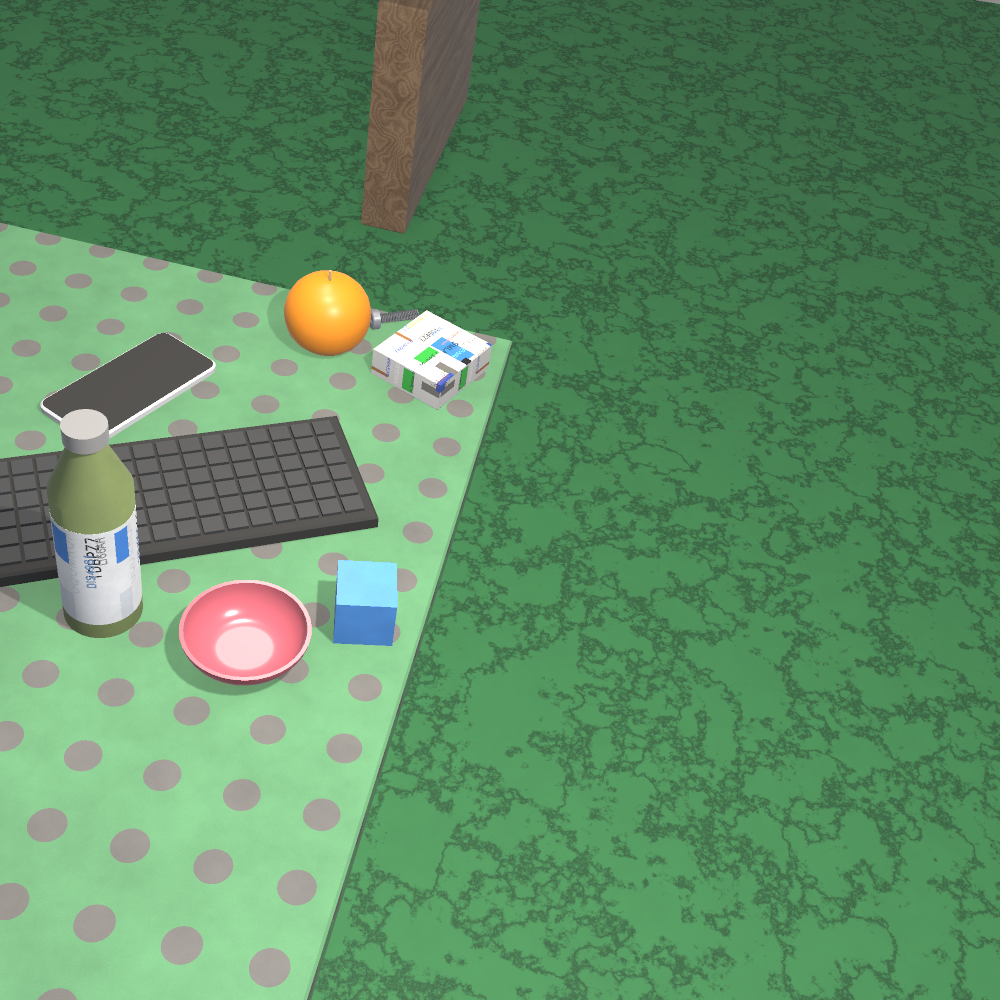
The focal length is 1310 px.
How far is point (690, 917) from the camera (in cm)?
172.0
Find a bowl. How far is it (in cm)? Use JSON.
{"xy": [245, 632], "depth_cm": 97.5}
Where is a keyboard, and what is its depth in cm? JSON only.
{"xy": [201, 494], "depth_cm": 105.3}
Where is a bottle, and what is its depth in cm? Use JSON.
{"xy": [94, 530], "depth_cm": 88.1}
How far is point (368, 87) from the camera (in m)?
3.222
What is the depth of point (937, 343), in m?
2.768
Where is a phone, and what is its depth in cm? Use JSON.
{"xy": [133, 383], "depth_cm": 115.1}
